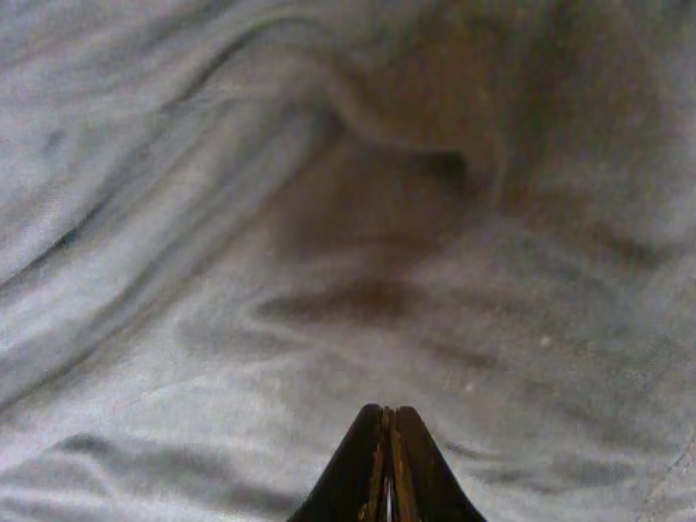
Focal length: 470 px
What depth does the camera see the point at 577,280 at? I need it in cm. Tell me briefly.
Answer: Roughly 10.6 cm from the viewpoint.
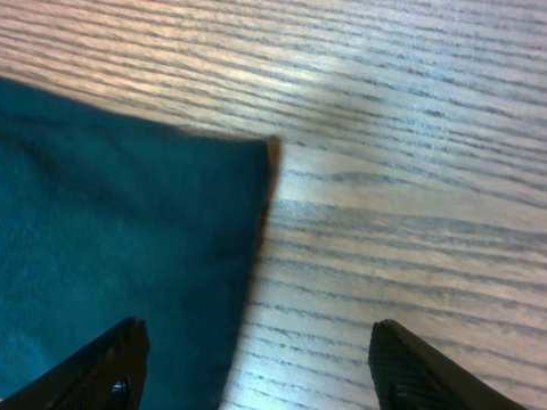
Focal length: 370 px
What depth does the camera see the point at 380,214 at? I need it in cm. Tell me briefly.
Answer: Roughly 13.9 cm from the viewpoint.
